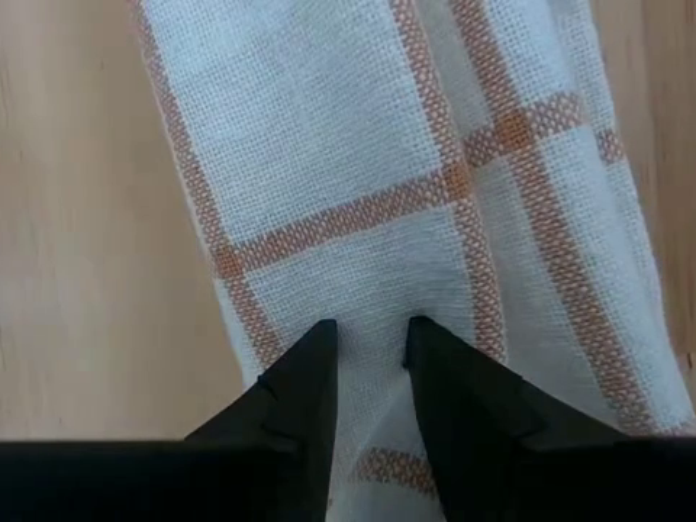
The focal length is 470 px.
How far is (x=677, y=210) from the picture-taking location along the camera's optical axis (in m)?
0.102

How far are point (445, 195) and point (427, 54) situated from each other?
0.095ft

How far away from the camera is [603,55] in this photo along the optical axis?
101mm

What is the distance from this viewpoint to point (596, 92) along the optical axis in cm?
9.8

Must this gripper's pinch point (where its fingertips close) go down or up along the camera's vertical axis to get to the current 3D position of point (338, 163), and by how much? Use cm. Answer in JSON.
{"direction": "up", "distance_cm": 4.1}

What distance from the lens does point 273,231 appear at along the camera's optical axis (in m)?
0.110

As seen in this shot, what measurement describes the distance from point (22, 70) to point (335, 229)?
10.0 cm

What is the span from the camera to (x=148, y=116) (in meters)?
0.121

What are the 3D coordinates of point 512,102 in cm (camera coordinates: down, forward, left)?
(-3.2, 9.5, -3.3)

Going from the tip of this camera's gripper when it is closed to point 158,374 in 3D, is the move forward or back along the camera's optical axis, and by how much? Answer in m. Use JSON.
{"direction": "forward", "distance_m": 0.020}

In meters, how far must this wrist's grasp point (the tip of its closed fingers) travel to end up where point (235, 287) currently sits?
0.037

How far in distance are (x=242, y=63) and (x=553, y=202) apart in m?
0.074

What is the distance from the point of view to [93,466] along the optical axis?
34mm

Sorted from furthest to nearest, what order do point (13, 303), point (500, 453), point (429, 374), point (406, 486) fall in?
point (13, 303), point (406, 486), point (429, 374), point (500, 453)

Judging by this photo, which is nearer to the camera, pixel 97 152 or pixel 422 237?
pixel 422 237

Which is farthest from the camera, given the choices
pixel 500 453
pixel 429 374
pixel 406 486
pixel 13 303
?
pixel 13 303

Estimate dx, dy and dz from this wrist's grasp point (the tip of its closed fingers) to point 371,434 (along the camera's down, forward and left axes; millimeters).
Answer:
(22, 1, 1)

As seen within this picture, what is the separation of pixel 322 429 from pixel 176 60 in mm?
90

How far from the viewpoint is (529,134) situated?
9.5 centimetres

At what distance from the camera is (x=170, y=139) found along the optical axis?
11.2 centimetres

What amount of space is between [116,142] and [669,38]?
13.1cm

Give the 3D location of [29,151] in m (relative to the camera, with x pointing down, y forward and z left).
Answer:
(-0.031, 0.128, 0.090)

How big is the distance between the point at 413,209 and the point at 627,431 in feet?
0.209

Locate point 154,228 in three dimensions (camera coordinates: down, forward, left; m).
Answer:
(-0.009, 0.124, 0.052)

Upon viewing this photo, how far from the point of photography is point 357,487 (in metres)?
0.111

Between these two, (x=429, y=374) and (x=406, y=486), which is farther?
(x=406, y=486)
